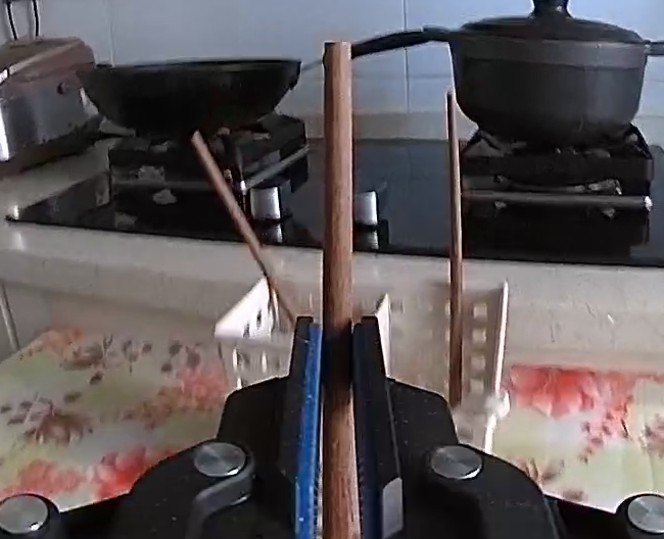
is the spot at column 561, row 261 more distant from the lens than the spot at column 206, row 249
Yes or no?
No
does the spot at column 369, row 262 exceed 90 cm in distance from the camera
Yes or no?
No
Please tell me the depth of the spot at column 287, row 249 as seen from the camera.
58 cm
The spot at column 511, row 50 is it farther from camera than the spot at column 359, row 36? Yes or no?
No
